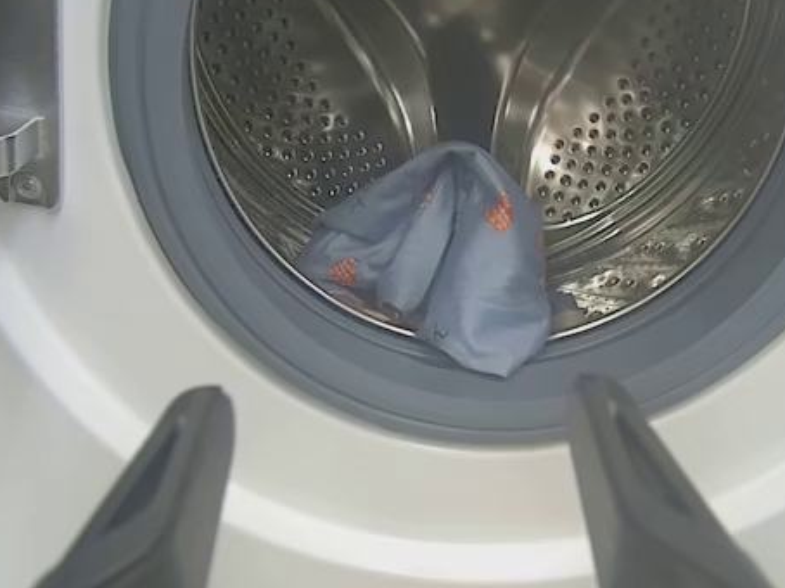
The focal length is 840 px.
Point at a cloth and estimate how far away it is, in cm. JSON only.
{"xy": [441, 255], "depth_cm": 46.3}
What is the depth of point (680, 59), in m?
0.661
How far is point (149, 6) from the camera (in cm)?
31.1
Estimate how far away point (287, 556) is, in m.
0.422
